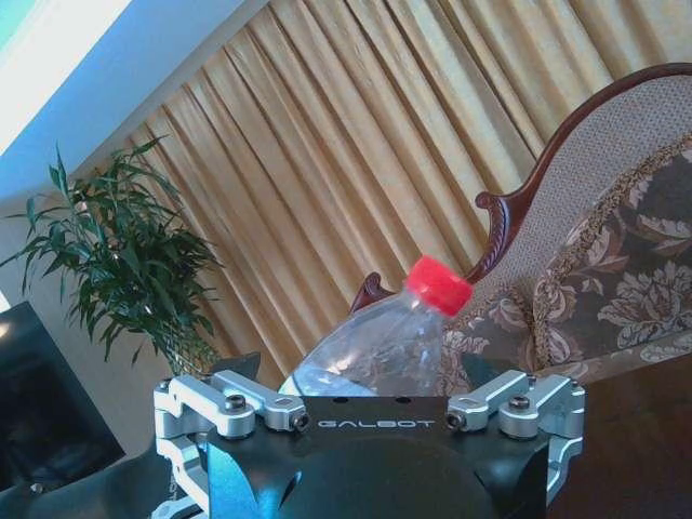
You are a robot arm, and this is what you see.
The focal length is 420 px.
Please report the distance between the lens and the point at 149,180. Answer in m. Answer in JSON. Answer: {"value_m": 2.58}
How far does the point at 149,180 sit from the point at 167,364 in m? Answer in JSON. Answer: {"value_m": 1.23}
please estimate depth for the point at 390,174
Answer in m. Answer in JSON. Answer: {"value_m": 2.19}
